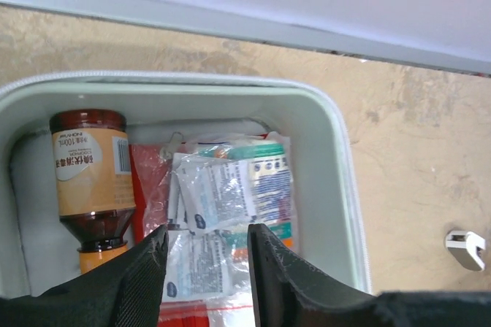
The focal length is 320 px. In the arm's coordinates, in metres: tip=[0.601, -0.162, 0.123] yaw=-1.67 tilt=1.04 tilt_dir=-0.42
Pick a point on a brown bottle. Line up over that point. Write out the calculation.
Brown bottle: at (89, 136)
Where the gripper would land: (153, 226)
Gap right in the picture ≈ -0.053 m
Gap up in the picture ≈ 0.051 m
Picture right, in the arm's axes = (cos(yaw), sin(yaw)) = (cos(-1.67), sin(-1.67)) = (-0.099, -0.995)
Picture up, in the arm's axes = (-sin(yaw), cos(yaw)) = (0.995, -0.099)
Move = gap right × picture right + gap up × picture up = -0.053 × (-0.099, -0.995) + 0.051 × (0.995, -0.099) = (0.056, 0.048) m
New position = tip + move = (0.601, -0.162) + (0.056, 0.048) = (0.657, -0.114) m
Length of the move = √(0.056² + 0.048²) = 0.074 m
Lined up already (within 0.02 m)? 0.074 ≥ 0.02, so no
